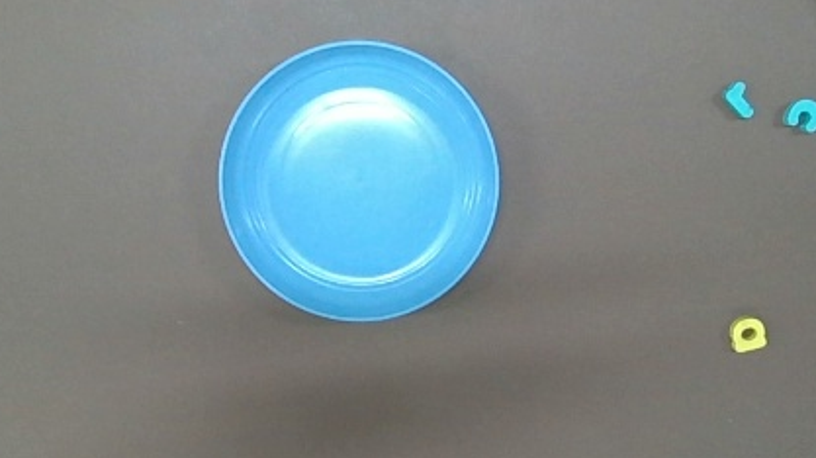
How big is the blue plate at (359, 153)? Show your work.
Actual size ≈ 19.8 cm
Edge pixels: (359, 42), (359, 320)
Size in pixels = 320 - 42 = 278 px
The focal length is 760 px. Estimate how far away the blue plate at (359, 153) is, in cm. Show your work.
Distance = focal length * actual size / size in pixels = 760 * 19.8 / 278 = 54.1 cm
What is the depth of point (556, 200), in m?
0.563
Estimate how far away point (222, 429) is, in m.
0.593
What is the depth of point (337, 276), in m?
0.565
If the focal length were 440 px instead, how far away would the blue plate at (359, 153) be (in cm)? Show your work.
Distance = focal length * actual size / size in pixels = 440 * 19.8 / 278 = 31.3 cm
